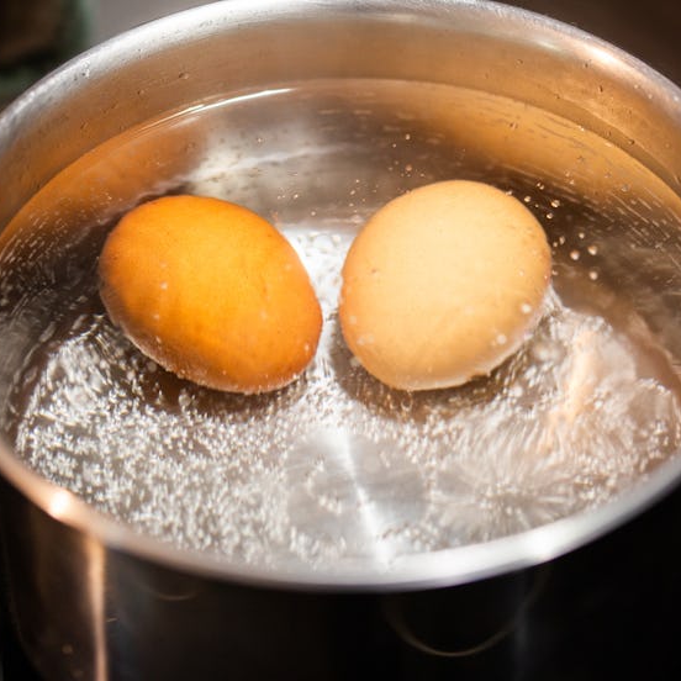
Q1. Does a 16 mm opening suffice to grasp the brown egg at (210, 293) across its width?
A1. no

